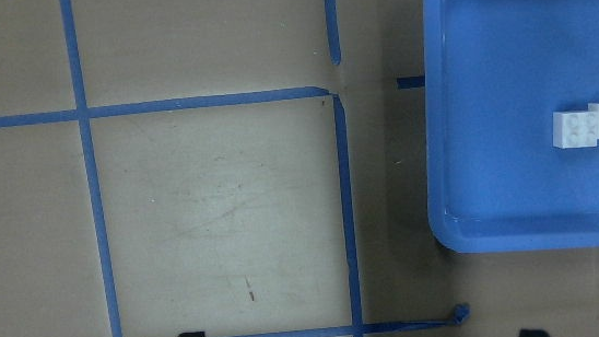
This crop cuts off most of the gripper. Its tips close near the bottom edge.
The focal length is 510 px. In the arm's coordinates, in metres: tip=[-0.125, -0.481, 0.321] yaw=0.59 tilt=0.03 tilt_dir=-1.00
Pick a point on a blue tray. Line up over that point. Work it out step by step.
Blue tray: at (537, 32)
Going straight down, the gripper lands at: (338, 166)
Error right in the picture: about 0.184 m
Error up in the picture: about 0.126 m
Picture right, in the arm's axes = (cos(yaw), sin(yaw)) = (cos(0.59), sin(0.59)) = (0.831, 0.556)
Picture up, in the arm's axes = (-sin(yaw), cos(yaw)) = (-0.556, 0.831)
Move = error right * picture right + error up * picture up = 0.184 * (0.831, 0.556) + 0.126 * (-0.556, 0.831) = (0.083, 0.207) m
New position = tip + move = (-0.125, -0.481) + (0.083, 0.207) = (-0.042, -0.274) m
Length of the move = sqrt(0.083^2 + 0.207^2) = 0.223 m
Lined up before the move (within 0.02 m)? 0.223 >= 0.02, so no
